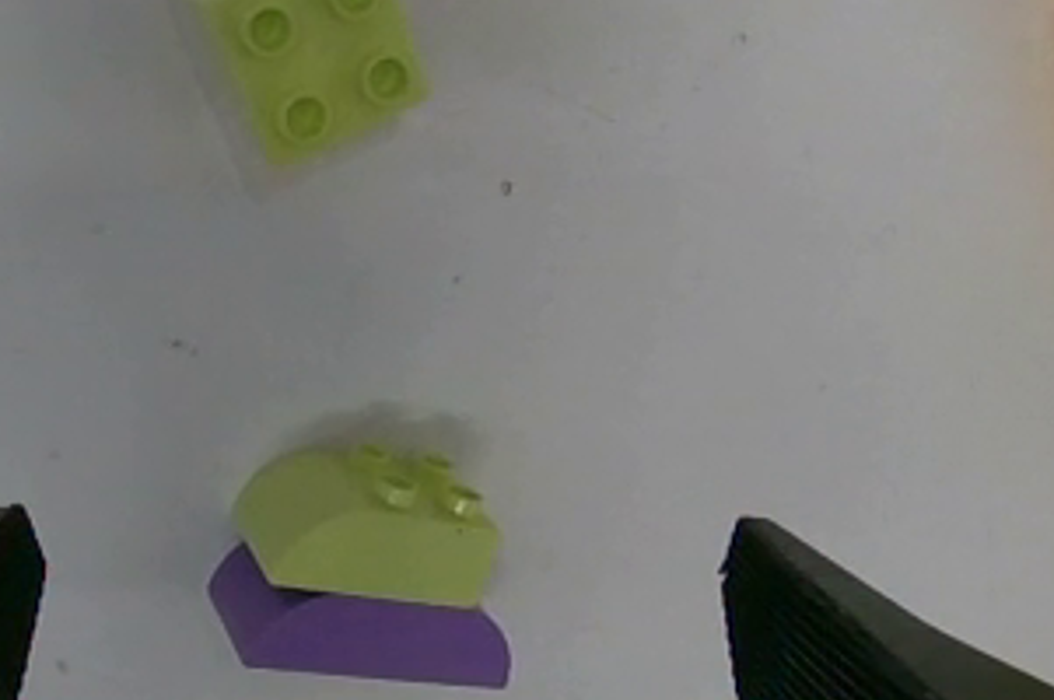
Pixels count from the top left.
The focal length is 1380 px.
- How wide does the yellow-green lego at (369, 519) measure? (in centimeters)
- approximately 3.1 centimeters
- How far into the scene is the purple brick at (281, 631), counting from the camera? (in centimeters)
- approximately 27.9 centimeters
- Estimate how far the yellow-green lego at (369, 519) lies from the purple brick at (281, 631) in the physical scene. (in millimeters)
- approximately 29 millimeters
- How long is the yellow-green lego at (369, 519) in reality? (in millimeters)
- approximately 57 millimeters
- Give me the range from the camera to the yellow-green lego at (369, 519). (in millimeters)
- approximately 278 millimeters
